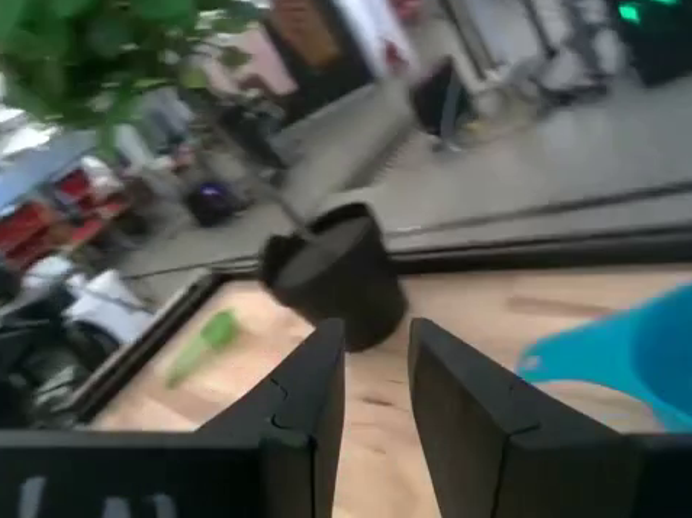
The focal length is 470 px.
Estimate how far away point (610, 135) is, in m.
1.967
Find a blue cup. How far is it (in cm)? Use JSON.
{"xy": [673, 348], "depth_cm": 19.7}
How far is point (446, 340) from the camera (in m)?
0.091
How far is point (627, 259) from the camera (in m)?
0.305
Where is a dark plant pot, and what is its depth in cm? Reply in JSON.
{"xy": [332, 279], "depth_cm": 38.5}
